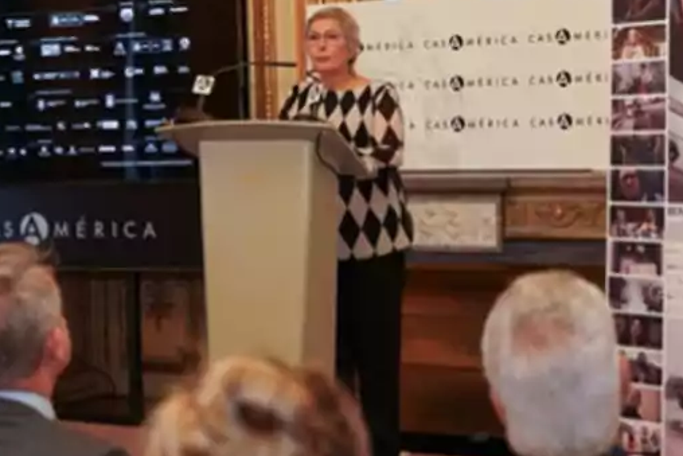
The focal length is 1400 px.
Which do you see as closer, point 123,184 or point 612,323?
point 612,323

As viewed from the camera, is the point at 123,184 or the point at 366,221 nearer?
the point at 366,221

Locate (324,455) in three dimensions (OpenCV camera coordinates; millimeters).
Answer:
(-16, 208, 1305)

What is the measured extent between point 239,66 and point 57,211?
109 centimetres

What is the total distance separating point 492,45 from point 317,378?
12.1 ft

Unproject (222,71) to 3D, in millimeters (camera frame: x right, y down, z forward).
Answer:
(-429, -562, 5007)

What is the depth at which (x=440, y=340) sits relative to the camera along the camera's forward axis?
5.19 meters

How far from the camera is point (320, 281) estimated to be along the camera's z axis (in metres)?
3.90

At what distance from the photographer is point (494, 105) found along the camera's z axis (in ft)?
16.2

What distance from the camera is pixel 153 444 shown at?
4.27 feet

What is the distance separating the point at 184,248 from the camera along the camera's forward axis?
5.29 meters

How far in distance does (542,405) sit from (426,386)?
3.48m

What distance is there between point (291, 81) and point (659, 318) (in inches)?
88.4

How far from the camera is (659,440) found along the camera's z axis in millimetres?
3664

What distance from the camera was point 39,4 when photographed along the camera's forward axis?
5.49 metres

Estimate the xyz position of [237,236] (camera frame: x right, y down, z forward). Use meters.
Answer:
(-0.29, 0.02, 3.94)

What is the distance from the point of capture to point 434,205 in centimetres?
515

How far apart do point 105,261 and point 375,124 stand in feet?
5.79

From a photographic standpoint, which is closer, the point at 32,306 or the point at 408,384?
the point at 32,306

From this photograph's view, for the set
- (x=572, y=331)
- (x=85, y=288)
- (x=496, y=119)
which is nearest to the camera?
(x=572, y=331)

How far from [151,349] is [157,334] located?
0.24 feet

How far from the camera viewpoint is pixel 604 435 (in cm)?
173

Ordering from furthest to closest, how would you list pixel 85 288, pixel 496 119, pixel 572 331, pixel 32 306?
pixel 85 288
pixel 496 119
pixel 32 306
pixel 572 331
